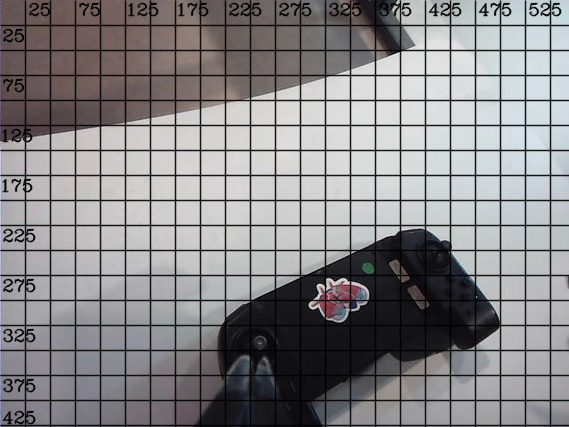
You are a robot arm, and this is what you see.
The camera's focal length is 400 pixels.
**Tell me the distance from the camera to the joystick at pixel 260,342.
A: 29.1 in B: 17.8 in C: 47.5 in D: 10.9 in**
D

